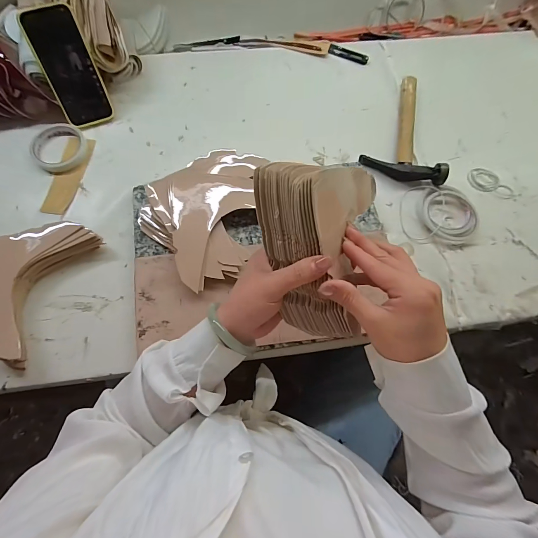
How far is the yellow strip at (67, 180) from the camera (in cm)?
50.7
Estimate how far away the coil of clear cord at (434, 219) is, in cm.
50.0
